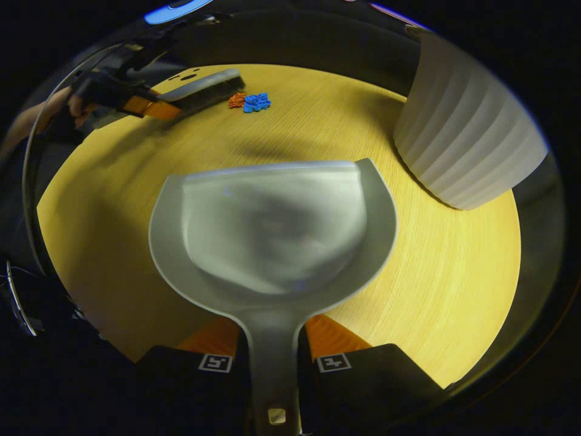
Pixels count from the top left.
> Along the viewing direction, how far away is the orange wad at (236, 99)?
246mm.
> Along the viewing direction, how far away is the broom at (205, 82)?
188mm.
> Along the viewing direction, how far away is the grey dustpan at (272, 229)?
163mm.
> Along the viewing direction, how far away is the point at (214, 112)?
258mm.
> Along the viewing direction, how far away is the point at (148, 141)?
237mm.
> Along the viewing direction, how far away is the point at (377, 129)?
245mm.
